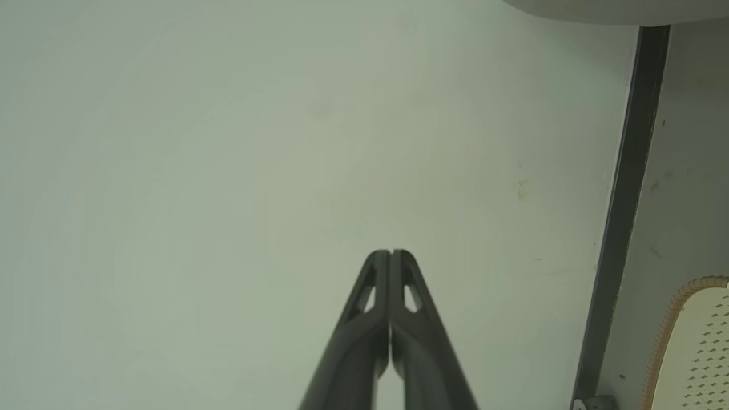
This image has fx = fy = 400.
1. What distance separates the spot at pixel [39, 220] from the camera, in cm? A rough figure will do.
about 59 cm
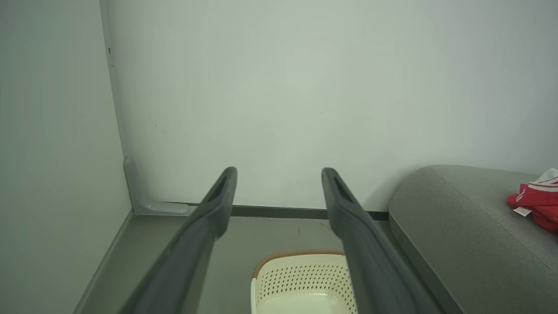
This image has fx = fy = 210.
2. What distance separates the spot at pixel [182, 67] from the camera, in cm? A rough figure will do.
about 50 cm
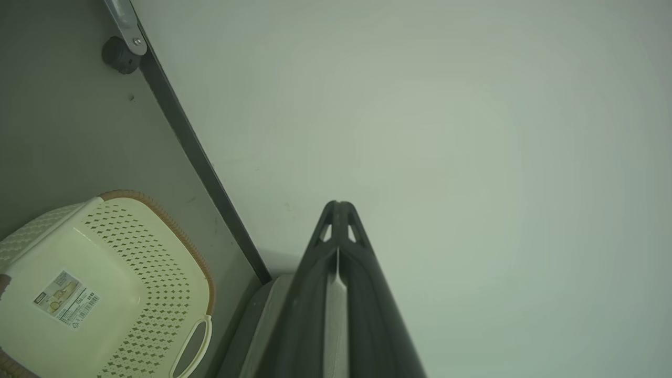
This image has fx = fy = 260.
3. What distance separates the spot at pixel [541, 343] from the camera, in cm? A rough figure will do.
about 92 cm
